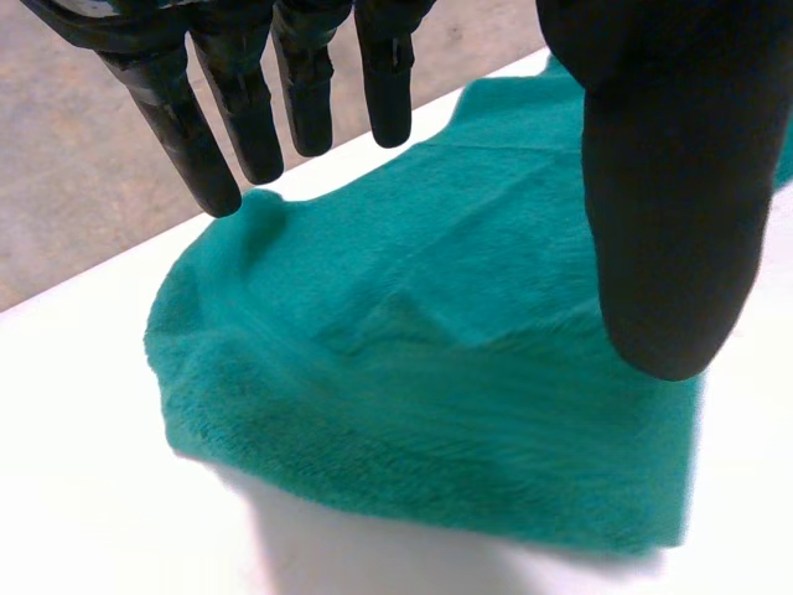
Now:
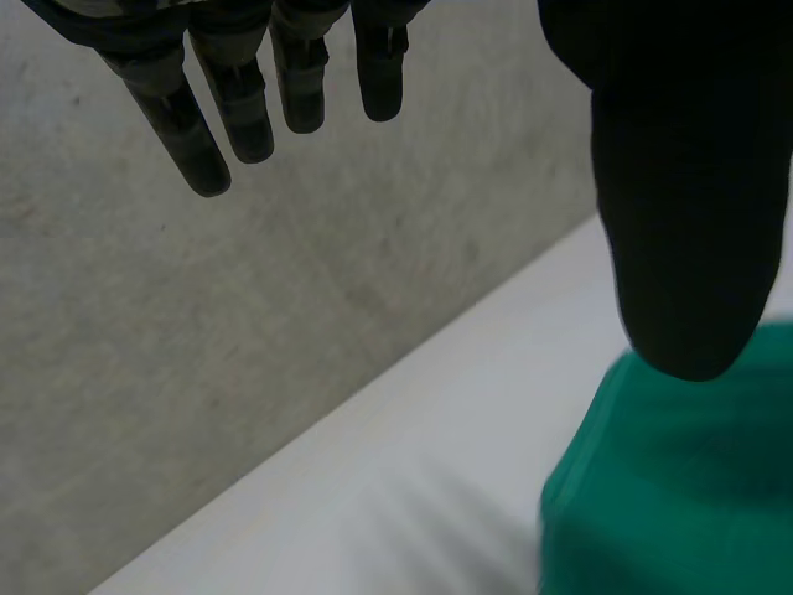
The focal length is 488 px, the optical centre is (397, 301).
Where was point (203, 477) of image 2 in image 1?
[161, 206]
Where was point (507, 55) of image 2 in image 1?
out of view
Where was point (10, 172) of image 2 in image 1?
out of view
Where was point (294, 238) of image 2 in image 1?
out of view
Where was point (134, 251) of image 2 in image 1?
out of view
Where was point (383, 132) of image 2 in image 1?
out of view
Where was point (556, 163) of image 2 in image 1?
out of view
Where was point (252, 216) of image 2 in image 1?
out of view
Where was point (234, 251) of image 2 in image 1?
out of view
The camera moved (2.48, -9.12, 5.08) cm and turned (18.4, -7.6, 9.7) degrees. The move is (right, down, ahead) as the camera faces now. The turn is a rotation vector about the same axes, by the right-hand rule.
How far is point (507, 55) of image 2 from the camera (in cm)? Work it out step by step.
Match in image 1: out of view, so can't triangulate
Depth by eye ≈ 75.6 cm
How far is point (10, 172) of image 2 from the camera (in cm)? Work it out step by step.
Match in image 1: out of view, so can't triangulate
Depth by eye ≈ 53.7 cm
